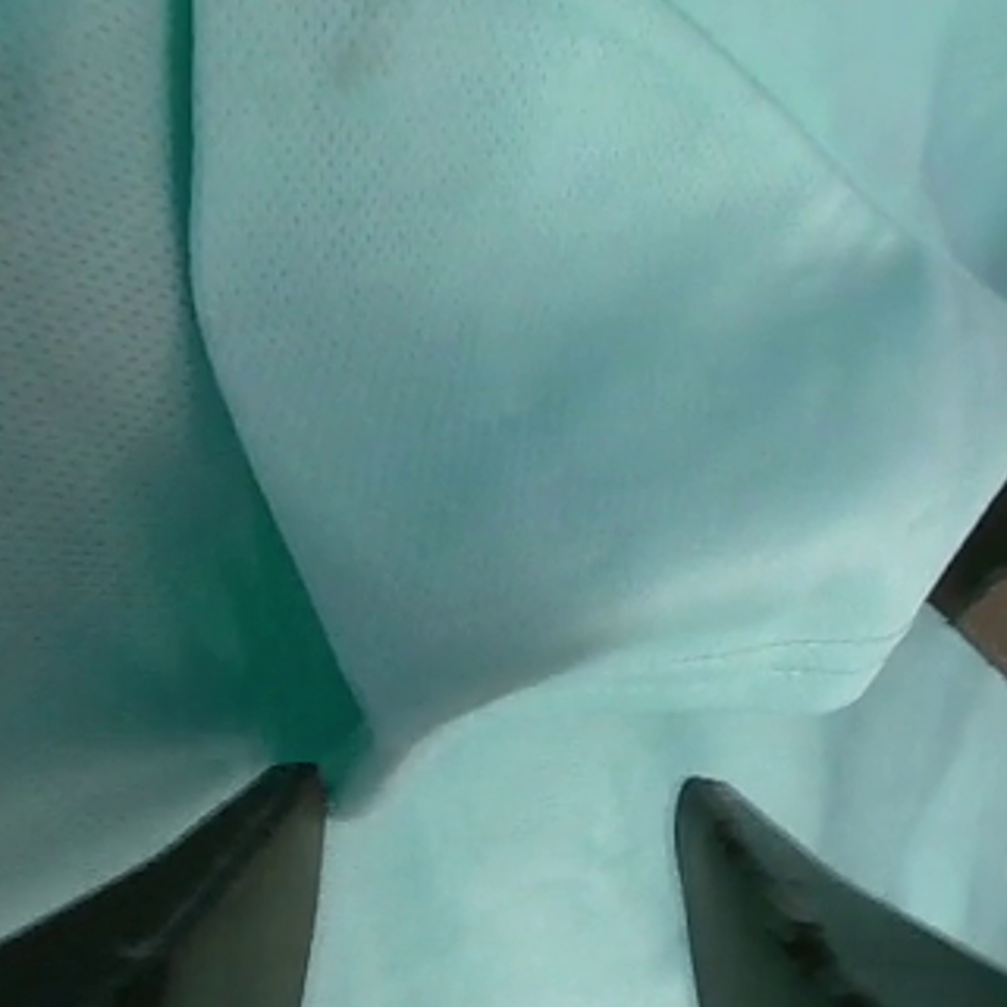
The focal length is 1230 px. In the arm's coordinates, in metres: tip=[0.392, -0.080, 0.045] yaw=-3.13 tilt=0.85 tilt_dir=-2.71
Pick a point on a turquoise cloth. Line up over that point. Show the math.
Turquoise cloth: at (453, 340)
Going straight down, the gripper lands at: (355, 714)
Error right in the picture: about 0.011 m
Error up in the picture: about 0.051 m
Picture right, in the arm's axes = (cos(yaw), sin(yaw)) = (cos(-3.13), sin(-3.13)) = (-1.000, -0.012)
Picture up, in the arm's axes = (-sin(yaw), cos(yaw)) = (0.012, -1.000)
Move = error right * picture right + error up * picture up = 0.011 * (-1.000, -0.012) + 0.051 * (0.012, -1.000) = (-0.010, -0.051) m
Target = tip + move = (0.392, -0.080) + (-0.010, -0.051) = (0.382, -0.131) m
Distance to move = sqrt((-0.010)^2 + (-0.051)^2) = 0.052 m
Lined up to begin with (within 0.02 m)? 0.052 >= 0.02, so no
